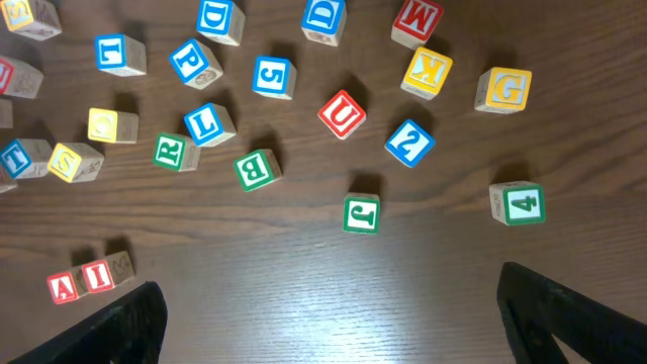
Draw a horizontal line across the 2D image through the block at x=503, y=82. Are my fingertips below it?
Yes
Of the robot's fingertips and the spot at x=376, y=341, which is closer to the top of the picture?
The robot's fingertips
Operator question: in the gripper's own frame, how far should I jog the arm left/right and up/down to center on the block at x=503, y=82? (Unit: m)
Right: 0.142m, then up: 0.035m
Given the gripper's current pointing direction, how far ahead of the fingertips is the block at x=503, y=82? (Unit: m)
0.192m
